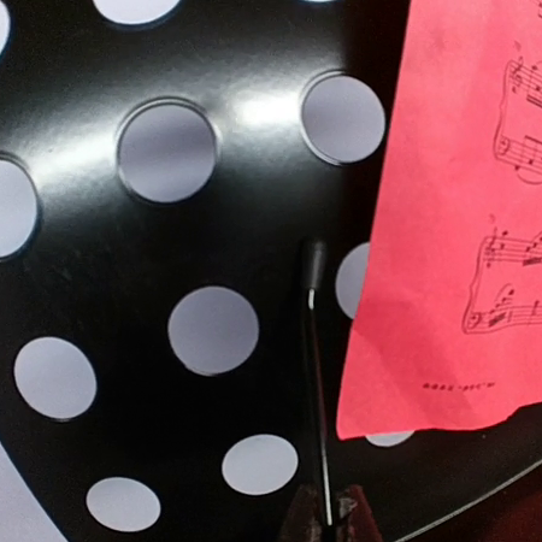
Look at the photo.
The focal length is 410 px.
How far forward, along the gripper's axis, is the paper at (535, 236) from the tips of the jaws? No need to be exact.
5 cm ahead.
How much should the hand move in the plane at right angles to the fingers to point right at the paper at (535, 236)? No need to be exact.
Translate 6 cm to the right and 6 cm up.
